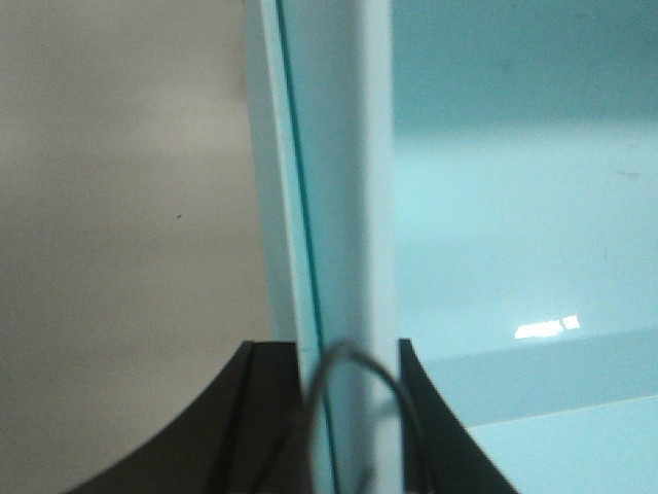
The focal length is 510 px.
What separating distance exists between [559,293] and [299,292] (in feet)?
0.524

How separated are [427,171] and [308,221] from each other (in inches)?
5.38

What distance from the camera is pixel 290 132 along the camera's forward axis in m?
0.105

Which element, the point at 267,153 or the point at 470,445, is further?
the point at 267,153

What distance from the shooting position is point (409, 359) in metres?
0.092

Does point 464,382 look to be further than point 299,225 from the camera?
Yes

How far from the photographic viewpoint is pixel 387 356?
0.079m

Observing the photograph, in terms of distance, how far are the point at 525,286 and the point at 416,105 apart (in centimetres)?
9.0

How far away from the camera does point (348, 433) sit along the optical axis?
83mm

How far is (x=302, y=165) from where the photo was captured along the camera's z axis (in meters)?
0.101

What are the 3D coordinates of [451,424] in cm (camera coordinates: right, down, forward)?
(2.1, 3.1, 7.9)

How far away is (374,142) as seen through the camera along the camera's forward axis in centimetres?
6.7

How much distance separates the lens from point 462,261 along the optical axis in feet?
0.717

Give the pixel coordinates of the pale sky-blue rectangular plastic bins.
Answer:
(494,206)

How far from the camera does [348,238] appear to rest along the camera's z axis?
0.252 ft

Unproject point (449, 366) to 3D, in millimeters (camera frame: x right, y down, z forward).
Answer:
(57, 61, 219)

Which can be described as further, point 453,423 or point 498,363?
point 498,363

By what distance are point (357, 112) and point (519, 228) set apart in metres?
0.167
